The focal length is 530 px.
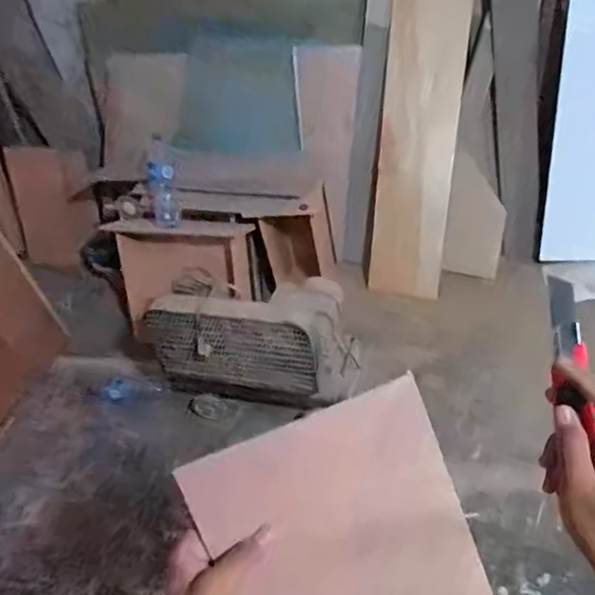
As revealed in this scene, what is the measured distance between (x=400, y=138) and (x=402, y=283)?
0.638 m

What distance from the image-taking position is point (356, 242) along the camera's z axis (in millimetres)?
2601

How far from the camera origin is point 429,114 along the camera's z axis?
91.30 inches

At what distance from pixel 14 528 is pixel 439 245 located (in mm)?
1941

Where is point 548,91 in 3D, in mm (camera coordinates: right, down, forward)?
(1104, -898, 2248)

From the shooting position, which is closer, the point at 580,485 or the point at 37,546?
the point at 580,485

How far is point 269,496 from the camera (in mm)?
410

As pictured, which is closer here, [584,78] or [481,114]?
[584,78]

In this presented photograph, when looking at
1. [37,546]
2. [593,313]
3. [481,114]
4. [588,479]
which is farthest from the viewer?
[481,114]

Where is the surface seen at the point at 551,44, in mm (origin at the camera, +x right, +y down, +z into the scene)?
(1078, -1062, 2179)

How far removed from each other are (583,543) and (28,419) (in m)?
2.462

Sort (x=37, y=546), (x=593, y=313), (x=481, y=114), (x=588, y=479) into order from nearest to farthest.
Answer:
(x=588, y=479) → (x=37, y=546) → (x=593, y=313) → (x=481, y=114)

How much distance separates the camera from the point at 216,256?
2319mm

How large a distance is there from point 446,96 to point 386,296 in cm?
89.1

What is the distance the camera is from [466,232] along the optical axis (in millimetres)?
2265

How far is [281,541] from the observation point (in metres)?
0.391

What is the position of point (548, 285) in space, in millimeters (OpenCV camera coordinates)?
(1243, -57, 2449)

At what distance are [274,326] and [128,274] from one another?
0.966 m

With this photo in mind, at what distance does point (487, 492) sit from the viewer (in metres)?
1.623

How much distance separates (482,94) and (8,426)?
2.459 meters

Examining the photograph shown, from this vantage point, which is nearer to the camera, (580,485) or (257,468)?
(580,485)

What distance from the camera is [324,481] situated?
0.403 m

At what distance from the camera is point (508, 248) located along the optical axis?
258.7cm
